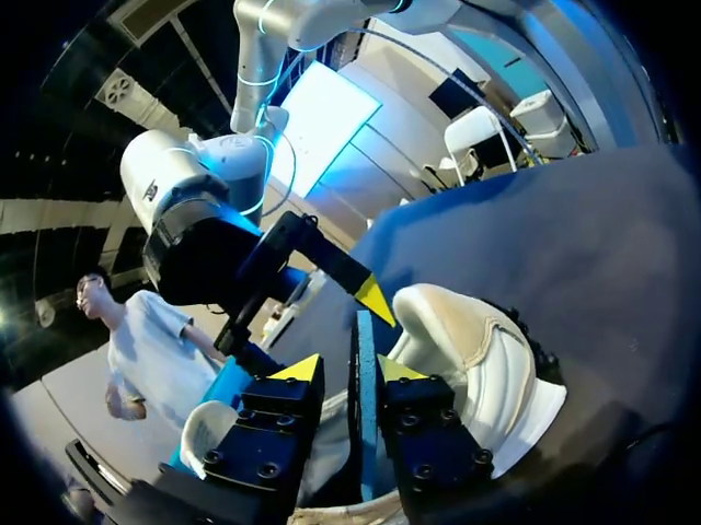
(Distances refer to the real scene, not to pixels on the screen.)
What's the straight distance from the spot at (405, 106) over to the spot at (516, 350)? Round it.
258 centimetres
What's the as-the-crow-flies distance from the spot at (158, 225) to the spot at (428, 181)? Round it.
203 centimetres
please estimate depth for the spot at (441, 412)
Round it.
7 centimetres
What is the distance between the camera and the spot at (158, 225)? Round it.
10 centimetres
